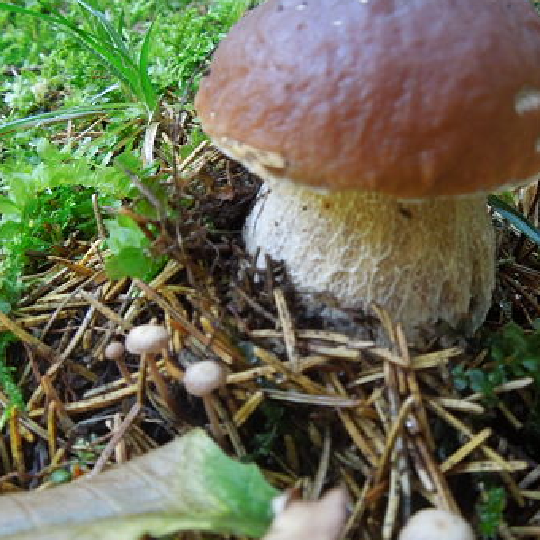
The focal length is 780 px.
| the white mushroom stem at pixel (x=381, y=251) max extent | 5 cm. |
